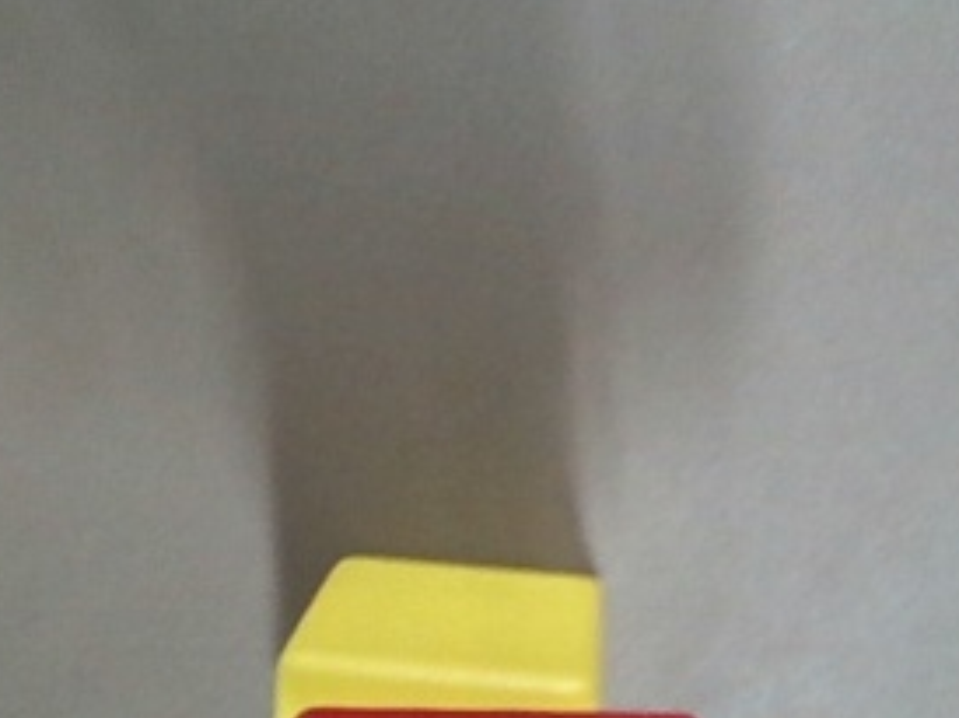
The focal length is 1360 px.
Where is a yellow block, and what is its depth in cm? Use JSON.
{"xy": [397, 635], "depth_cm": 22.6}
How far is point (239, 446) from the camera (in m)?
0.253
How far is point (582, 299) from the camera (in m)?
0.244
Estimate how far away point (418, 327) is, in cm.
24.6
